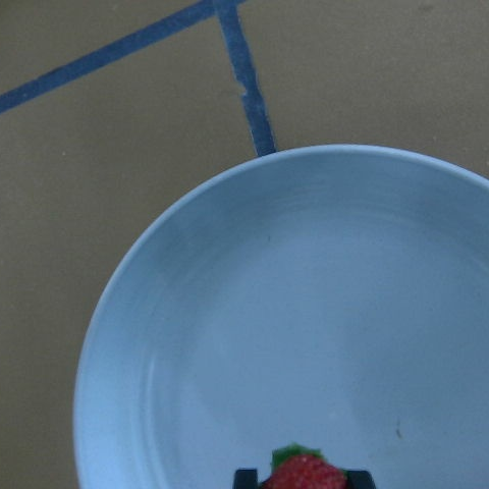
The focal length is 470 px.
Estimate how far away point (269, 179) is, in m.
0.18
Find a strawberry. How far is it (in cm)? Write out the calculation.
Location: (304, 471)
Edge pixels: (273, 470), (341, 470)
Size in the image = 341 - 273 = 68 px
Actual size ~ 2.1 cm
Distance = focal length * actual size / size in the image = 470 * 2.1 / 68 = 14.5 cm
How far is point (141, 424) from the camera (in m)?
0.20
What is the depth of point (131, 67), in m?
0.23
